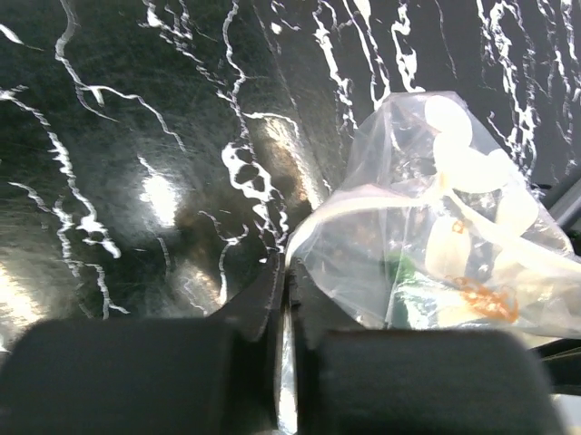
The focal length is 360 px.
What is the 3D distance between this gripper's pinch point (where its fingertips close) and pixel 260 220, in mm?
86

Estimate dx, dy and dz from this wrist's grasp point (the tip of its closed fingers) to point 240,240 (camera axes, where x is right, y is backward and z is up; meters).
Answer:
(-0.031, -0.076, 0.007)

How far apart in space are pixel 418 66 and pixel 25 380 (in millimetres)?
327

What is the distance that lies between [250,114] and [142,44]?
7.0 cm

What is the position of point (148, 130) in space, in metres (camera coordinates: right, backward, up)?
(-0.079, -0.194, 0.050)

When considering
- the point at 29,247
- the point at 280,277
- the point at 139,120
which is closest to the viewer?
the point at 280,277

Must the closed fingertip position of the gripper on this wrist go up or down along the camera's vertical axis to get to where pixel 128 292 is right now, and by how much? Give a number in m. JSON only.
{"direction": "down", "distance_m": 0.020}

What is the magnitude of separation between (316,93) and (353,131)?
0.041m

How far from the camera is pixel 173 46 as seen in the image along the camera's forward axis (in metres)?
0.198

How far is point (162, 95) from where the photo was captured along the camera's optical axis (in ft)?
0.645

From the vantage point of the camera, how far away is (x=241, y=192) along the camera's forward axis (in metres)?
0.223

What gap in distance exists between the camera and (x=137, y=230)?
194mm

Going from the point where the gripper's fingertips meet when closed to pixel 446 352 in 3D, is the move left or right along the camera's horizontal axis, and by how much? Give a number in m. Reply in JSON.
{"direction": "right", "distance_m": 0.017}

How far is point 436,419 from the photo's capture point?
3.0 cm

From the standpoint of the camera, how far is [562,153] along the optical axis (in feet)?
1.386

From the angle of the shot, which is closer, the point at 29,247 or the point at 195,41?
the point at 29,247

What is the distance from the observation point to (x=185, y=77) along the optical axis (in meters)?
0.202

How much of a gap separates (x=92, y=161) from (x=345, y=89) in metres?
0.175

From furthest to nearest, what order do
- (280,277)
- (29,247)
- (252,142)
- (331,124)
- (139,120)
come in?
(331,124), (252,142), (139,120), (29,247), (280,277)

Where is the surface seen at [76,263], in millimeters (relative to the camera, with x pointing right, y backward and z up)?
(-111, -181, -22)

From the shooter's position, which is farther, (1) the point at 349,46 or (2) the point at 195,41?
(1) the point at 349,46

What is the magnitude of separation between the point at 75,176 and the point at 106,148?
21 millimetres

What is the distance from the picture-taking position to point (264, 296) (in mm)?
101

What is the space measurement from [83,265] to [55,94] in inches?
3.41

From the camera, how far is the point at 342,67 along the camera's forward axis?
25.6 centimetres

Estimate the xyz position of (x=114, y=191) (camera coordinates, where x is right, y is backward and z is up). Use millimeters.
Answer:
(-94, -188, 16)
